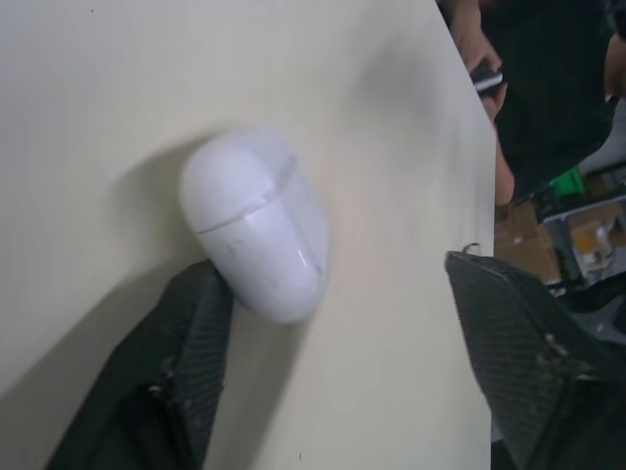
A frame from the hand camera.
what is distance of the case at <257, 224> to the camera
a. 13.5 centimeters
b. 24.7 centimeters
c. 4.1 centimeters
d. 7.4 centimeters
d.
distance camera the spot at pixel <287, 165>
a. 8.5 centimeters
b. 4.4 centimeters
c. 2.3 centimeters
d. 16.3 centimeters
a.
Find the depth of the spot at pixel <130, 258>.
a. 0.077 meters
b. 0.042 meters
a.
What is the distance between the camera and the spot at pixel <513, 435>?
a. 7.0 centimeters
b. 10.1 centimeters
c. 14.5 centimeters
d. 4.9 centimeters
a.
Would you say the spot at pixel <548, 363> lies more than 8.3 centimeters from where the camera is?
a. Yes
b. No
b.
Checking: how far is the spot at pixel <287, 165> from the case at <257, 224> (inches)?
0.7 inches.
